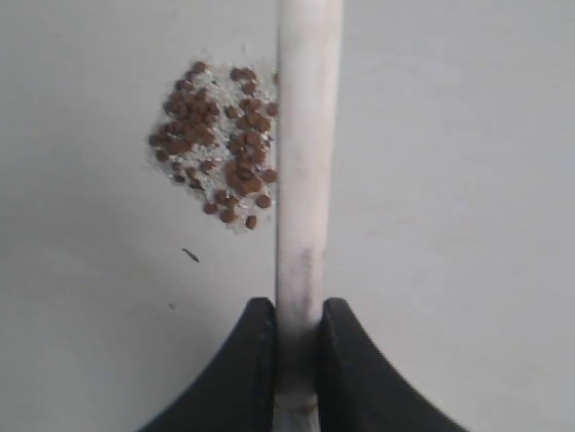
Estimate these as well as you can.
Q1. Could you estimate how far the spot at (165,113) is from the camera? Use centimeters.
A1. 31.6 cm.

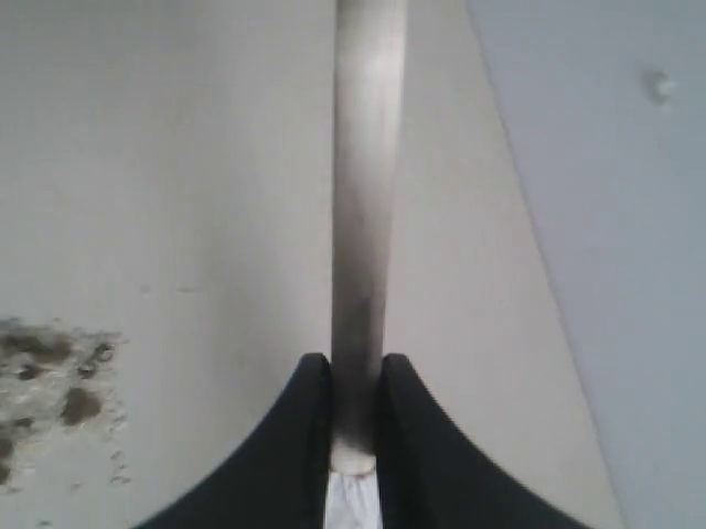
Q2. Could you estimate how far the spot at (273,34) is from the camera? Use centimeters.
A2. 34.8 cm.

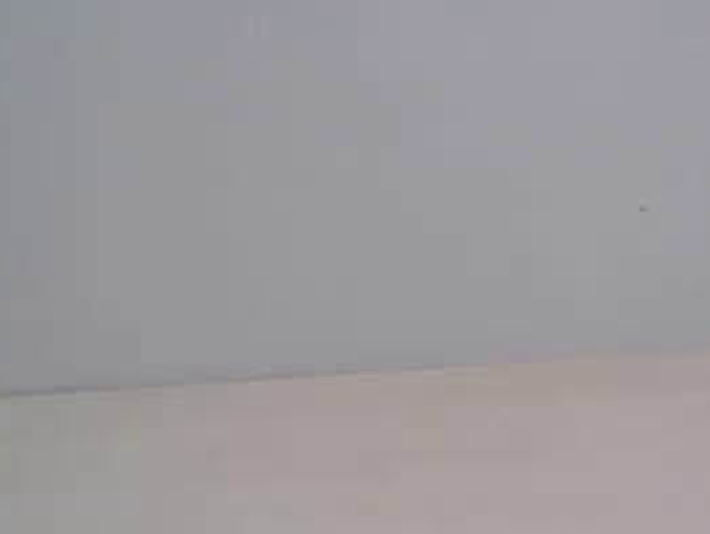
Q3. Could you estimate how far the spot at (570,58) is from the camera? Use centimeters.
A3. 60.8 cm.

